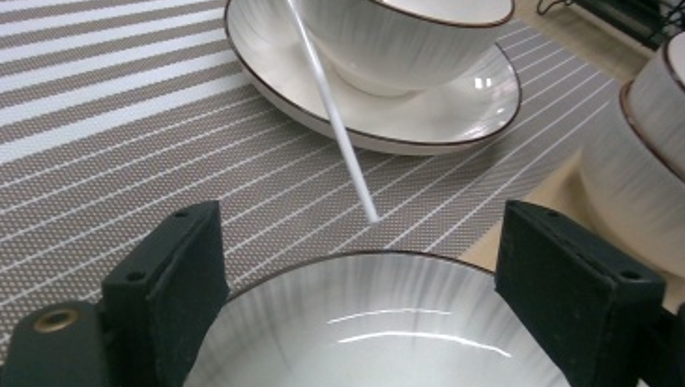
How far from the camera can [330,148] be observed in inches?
8.73

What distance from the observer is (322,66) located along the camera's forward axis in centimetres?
25.7

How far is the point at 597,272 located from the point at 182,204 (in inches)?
6.09

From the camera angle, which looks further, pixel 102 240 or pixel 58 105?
pixel 58 105

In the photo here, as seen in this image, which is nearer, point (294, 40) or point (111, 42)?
point (111, 42)

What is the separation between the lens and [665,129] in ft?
0.577

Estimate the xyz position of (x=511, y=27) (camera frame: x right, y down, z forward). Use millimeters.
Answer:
(158, -156, 389)

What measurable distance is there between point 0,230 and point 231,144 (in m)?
0.101

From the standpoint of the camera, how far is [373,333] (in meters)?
0.140

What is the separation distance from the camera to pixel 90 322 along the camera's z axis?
5.9 centimetres

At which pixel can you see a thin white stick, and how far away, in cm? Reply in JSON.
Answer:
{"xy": [328, 107], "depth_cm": 18.3}

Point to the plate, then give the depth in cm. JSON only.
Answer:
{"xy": [375, 348], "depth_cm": 14.0}

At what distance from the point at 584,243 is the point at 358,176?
0.094m

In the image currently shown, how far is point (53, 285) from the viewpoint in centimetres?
14.0

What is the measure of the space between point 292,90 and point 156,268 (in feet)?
0.601

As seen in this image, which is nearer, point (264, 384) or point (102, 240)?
point (264, 384)

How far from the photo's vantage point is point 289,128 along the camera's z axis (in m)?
0.223

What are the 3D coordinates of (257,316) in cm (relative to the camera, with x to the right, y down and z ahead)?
(-2.6, 3.7, 12.0)

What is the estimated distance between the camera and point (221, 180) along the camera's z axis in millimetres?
189
